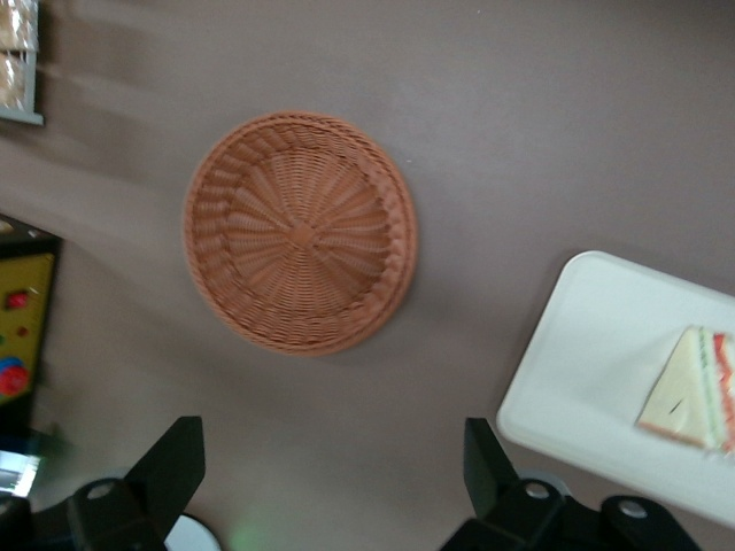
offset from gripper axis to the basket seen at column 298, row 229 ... left 0.079 m, up 0.050 m
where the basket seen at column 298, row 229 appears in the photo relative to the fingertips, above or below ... above
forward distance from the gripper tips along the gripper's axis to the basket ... 0.429 m
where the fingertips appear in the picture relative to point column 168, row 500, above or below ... above
